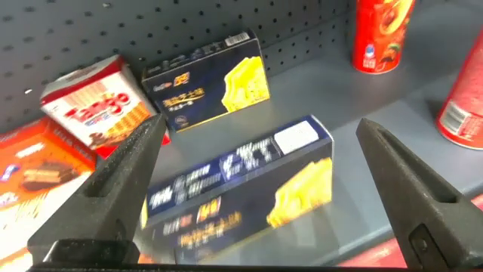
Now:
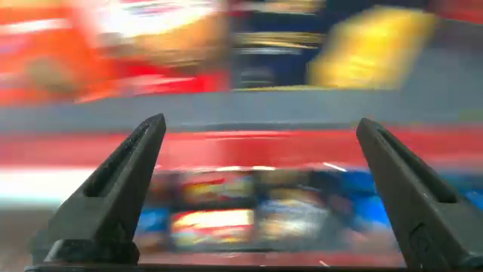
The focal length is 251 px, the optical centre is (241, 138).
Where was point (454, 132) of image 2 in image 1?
hidden
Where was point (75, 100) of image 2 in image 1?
out of view
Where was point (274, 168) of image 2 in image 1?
out of view
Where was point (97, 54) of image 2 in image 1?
out of view
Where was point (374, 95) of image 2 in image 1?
[323, 214]
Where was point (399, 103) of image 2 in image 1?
[349, 216]
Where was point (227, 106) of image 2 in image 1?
out of view
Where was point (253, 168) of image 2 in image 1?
out of view
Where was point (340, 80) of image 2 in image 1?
[286, 216]
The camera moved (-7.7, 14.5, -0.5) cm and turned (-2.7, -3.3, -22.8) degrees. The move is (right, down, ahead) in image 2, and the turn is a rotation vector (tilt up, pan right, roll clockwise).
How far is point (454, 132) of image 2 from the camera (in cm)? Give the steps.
In image 1: hidden, so can't triangulate
Estimated depth ≈ 24.2 cm
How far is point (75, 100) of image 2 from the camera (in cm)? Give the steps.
In image 1: out of view, so can't triangulate
Estimated depth ≈ 28.2 cm
